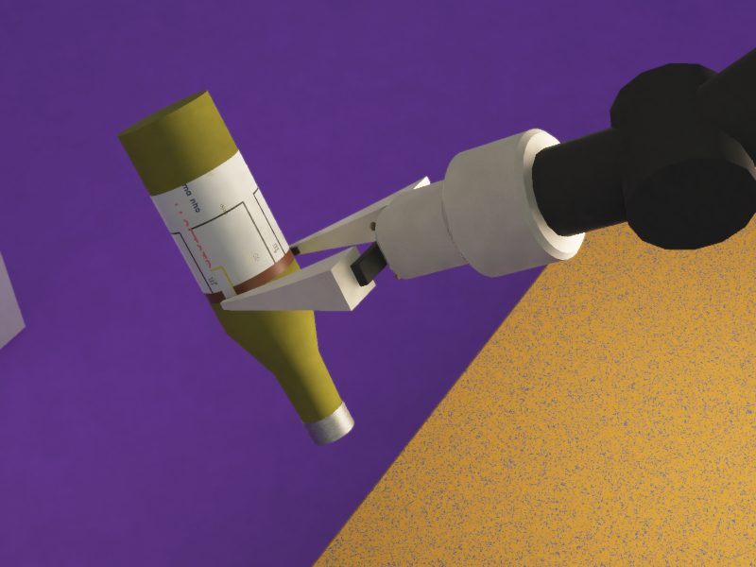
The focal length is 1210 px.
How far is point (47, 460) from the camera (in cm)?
181.6
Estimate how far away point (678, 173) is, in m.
0.549
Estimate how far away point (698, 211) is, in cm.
56.7
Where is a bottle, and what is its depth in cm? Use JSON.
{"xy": [233, 248], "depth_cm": 71.9}
